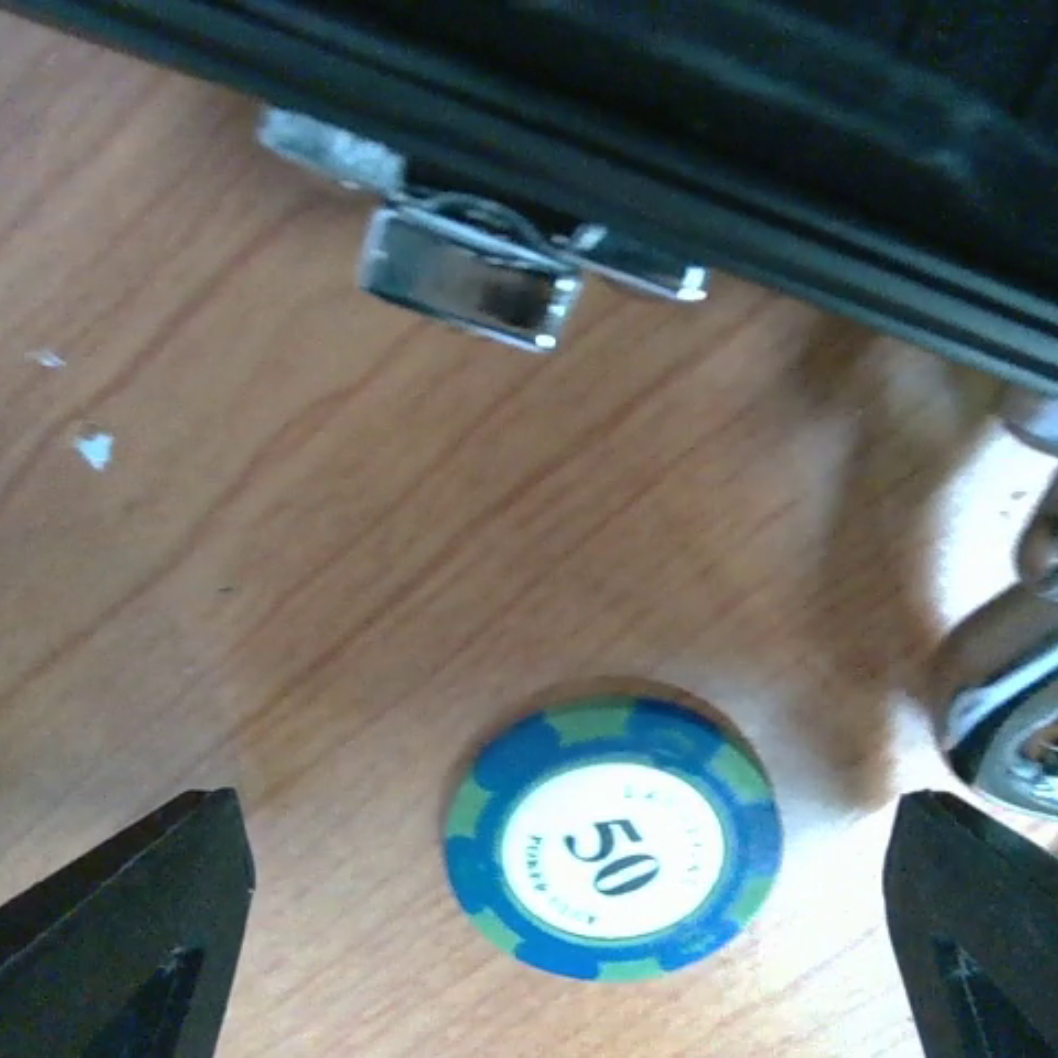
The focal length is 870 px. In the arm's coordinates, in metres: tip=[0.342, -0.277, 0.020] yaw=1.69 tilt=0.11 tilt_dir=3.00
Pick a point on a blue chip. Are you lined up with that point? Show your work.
Blue chip: pixel (611, 832)
Spot straight below the gripper: (568, 818)
Error right in the picture ≈ 0.005 m
Error up in the picture ≈ -0.002 m
Picture right, in the arm's axes = (cos(yaw), sin(yaw)) = (cos(1.69), sin(1.69)) = (-0.119, 0.993)
Picture up, in the arm's axes = (-sin(yaw), cos(yaw)) = (-0.993, -0.119)
Move = error right · picture right + error up · picture up = 0.005 · (-0.119, 0.993) + (-0.002) · (-0.993, -0.119) = (0.001, 0.005) m
Goal = tip + move = (0.342, -0.277) + (0.001, 0.005) = (0.343, -0.272) m
Length of the move = √(0.001² + 0.005²) = 0.005 m
Lined up (within 0.02 m)? 0.005 < 0.02, so yes
